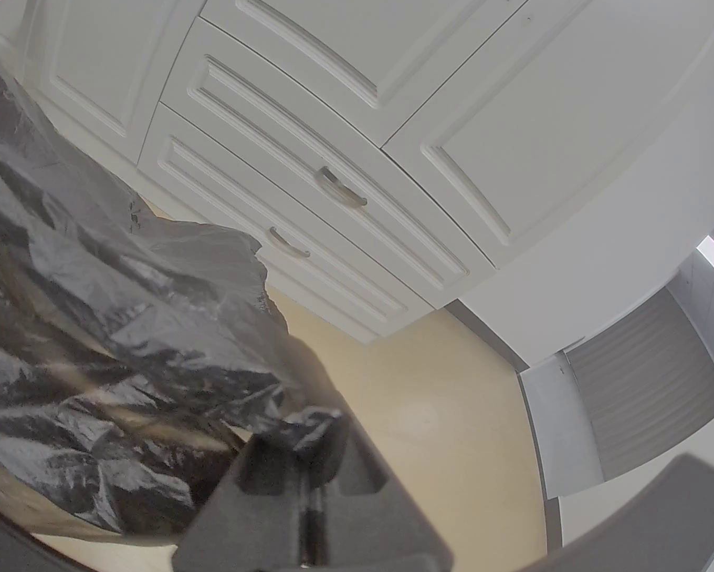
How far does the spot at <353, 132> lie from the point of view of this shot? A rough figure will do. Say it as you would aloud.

forty-two centimetres

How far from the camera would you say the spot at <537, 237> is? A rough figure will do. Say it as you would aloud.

fifty-six centimetres

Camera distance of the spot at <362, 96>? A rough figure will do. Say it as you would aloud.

thirty-eight centimetres

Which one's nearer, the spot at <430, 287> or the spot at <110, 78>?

the spot at <110, 78>

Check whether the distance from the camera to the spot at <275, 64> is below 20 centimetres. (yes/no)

no

